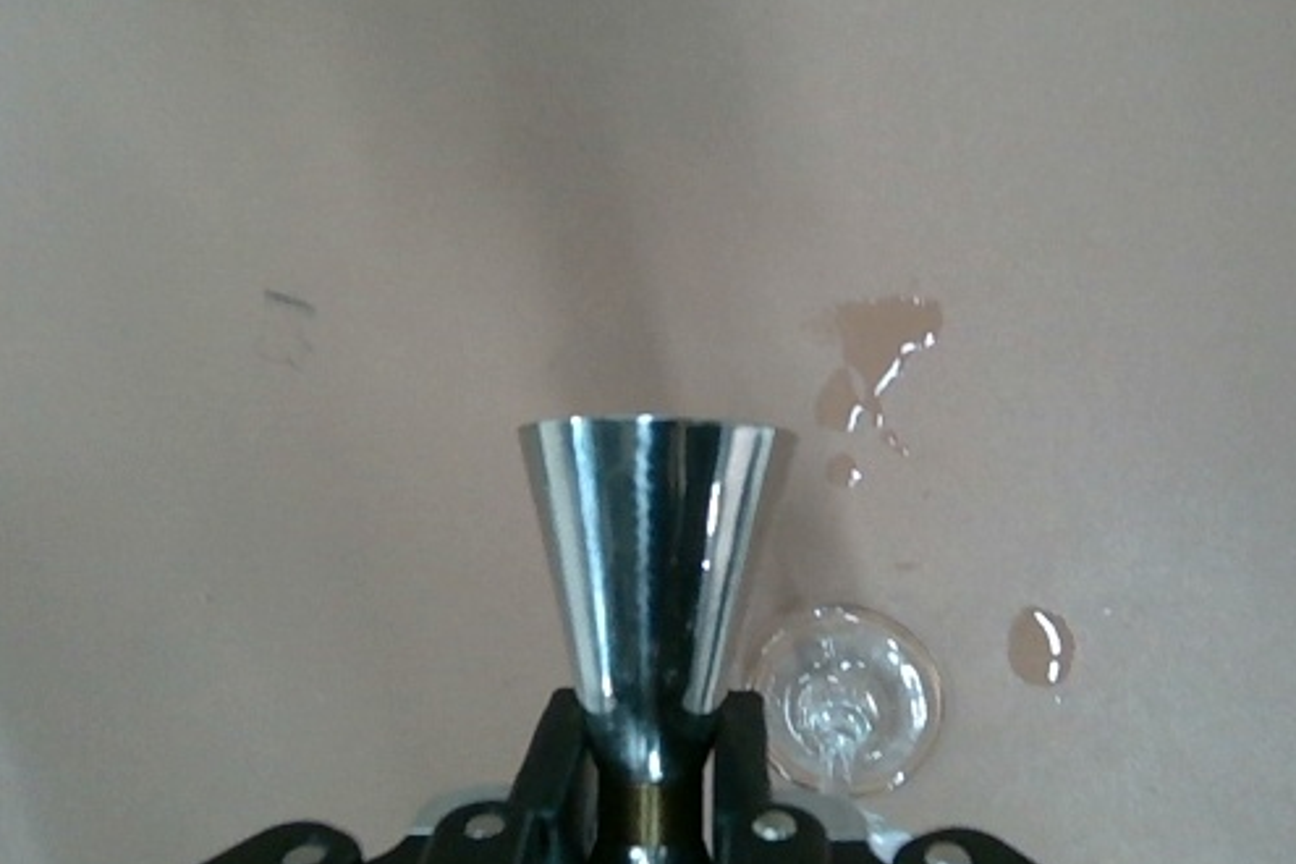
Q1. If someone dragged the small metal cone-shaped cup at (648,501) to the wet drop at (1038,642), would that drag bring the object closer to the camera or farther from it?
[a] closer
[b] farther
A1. [b] farther

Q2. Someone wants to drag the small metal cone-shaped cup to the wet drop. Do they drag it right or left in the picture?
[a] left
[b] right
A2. [b] right

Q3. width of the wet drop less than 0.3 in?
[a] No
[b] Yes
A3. [a] No

